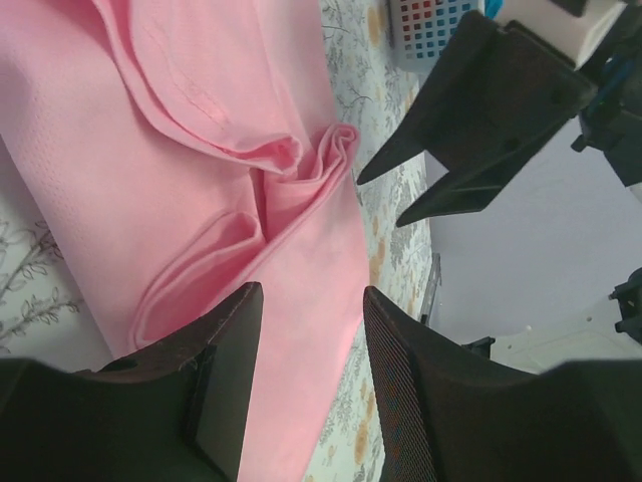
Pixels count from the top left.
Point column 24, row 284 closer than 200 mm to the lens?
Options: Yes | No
Yes
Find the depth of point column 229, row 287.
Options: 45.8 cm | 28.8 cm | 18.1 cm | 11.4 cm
18.1 cm
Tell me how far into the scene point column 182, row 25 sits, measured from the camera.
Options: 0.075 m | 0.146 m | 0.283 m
0.146 m
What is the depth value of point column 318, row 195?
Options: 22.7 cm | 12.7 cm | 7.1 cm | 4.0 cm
22.7 cm
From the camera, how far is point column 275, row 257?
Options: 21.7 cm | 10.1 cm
21.7 cm
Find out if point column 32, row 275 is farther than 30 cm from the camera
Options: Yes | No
No
